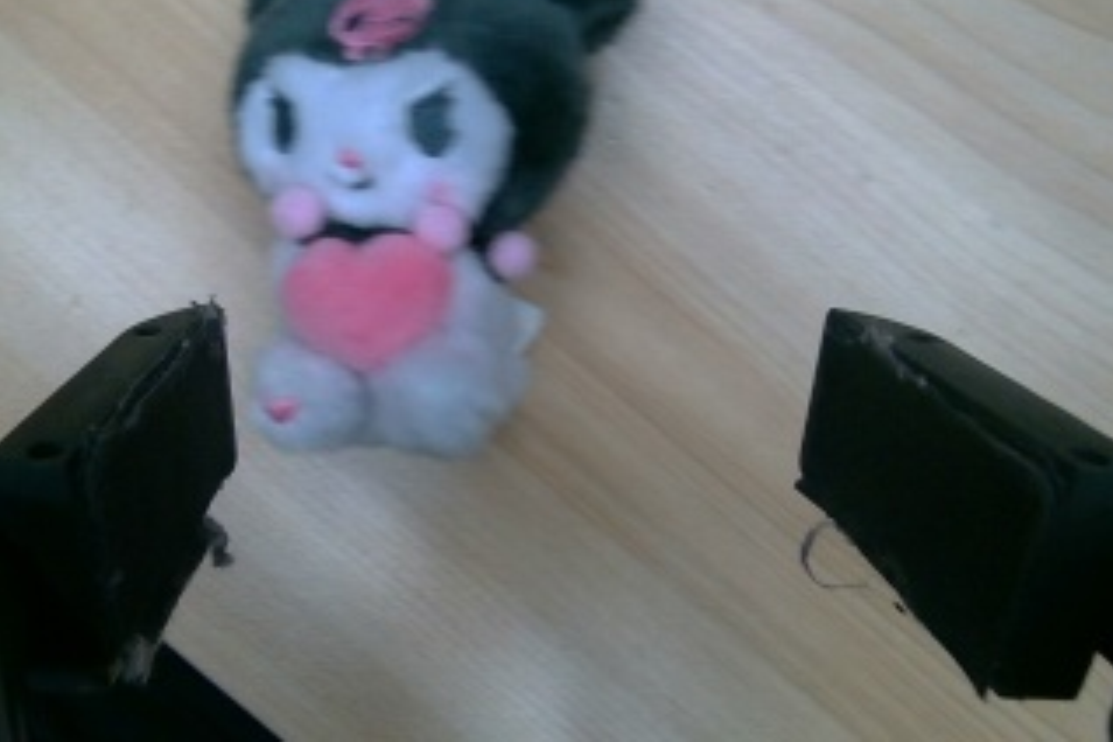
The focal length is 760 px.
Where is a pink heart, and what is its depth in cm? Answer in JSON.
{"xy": [365, 295], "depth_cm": 13.5}
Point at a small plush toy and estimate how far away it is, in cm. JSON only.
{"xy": [432, 15], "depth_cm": 13.5}
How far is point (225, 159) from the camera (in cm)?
18.6
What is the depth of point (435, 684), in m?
0.186
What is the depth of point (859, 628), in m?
0.181
